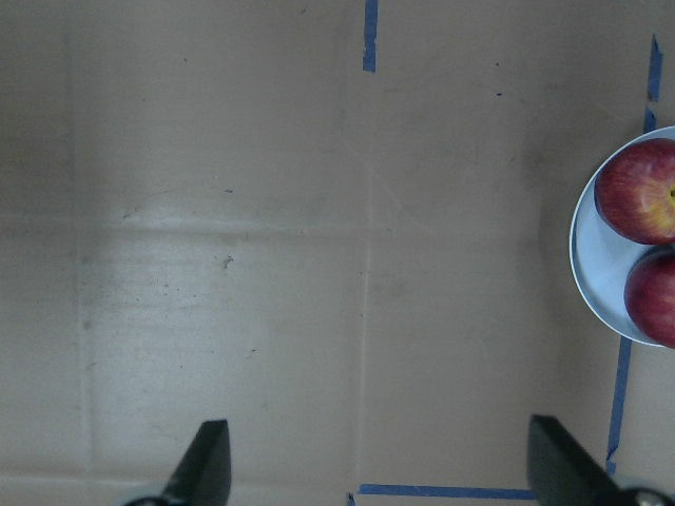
To drag the apple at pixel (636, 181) away from the centre of the photo, which way should it be pulled, right or left? Format: JSON
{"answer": "right"}
When listing objects in order starting from the image's left edge, does the apple come before or after the gripper? Format: JSON
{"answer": "after"}
